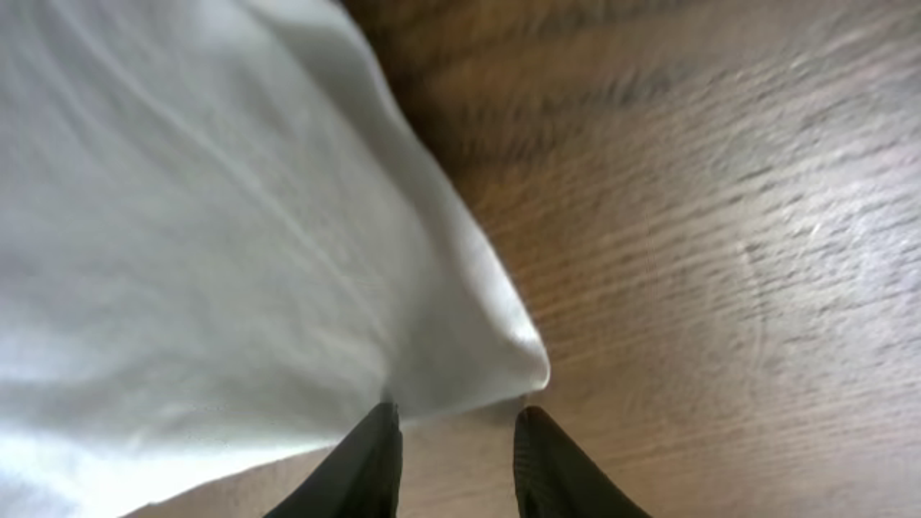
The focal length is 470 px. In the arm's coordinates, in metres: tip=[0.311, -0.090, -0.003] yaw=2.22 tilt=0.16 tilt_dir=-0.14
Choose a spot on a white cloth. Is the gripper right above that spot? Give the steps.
White cloth: pixel (253, 279)
Going straight down, the gripper lands at: (459, 404)
Gap right in the image ≈ -0.040 m
Gap up in the image ≈ 0.028 m
Image right, in the arm's axes = (cos(yaw), sin(yaw)) = (cos(2.22), sin(2.22)) = (-0.605, 0.797)
Image up, in the arm's axes = (-sin(yaw), cos(yaw)) = (-0.797, -0.605)
Move = gap right * image right + gap up * image up = -0.040 * (-0.605, 0.797) + 0.028 * (-0.797, -0.605) = (0.002, -0.049) m
Target = tip + move = (0.311, -0.090) + (0.002, -0.049) = (0.313, -0.139) m
Length of the move = sqrt(0.002^2 + (-0.049)^2) = 0.049 m
Lined up (within 0.02 m)? 0.049 >= 0.02, so no
